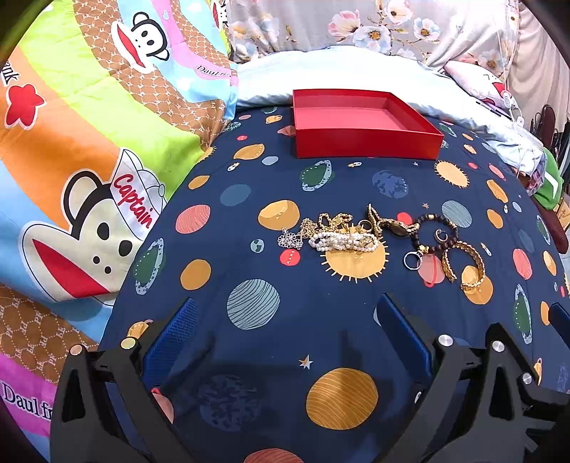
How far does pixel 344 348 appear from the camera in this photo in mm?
149

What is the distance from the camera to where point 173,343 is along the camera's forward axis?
0.267 feet

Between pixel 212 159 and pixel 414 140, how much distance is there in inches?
12.92

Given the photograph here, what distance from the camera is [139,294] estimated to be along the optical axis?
190 millimetres

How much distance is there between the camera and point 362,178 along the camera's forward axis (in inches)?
10.72

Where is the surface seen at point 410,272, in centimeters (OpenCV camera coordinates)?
(12.1, 3.9, 18.3)

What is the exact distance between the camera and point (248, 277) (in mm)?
197

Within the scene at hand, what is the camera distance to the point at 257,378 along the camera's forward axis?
13.9cm

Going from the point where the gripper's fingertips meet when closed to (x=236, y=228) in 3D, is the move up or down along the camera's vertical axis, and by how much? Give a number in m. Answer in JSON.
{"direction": "up", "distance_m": 0.038}

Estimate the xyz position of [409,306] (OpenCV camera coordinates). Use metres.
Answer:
(0.110, 0.066, 0.162)

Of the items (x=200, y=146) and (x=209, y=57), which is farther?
(x=209, y=57)

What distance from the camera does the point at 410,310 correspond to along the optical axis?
16.0 centimetres

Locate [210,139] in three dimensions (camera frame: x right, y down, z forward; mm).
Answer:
(-151, -185, 397)

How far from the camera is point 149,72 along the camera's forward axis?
30.8 centimetres

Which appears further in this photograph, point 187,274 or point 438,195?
point 438,195

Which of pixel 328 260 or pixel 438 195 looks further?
pixel 438 195

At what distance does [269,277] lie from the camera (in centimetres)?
19.6

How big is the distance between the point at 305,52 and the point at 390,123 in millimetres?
950

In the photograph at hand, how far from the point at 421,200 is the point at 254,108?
1.497ft

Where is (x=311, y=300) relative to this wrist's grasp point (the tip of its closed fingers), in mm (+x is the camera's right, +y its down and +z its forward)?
(23, 24, 48)

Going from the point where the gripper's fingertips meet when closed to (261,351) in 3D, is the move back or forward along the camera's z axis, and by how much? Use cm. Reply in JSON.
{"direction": "forward", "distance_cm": 2.3}

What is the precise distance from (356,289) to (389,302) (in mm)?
86

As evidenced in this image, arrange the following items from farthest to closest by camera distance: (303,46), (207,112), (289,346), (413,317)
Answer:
(303,46) > (207,112) > (289,346) > (413,317)

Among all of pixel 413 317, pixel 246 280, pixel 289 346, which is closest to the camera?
pixel 413 317

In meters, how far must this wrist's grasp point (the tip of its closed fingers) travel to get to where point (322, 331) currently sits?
0.062

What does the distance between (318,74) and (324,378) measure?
74.1cm

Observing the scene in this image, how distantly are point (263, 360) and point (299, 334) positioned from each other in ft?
0.117
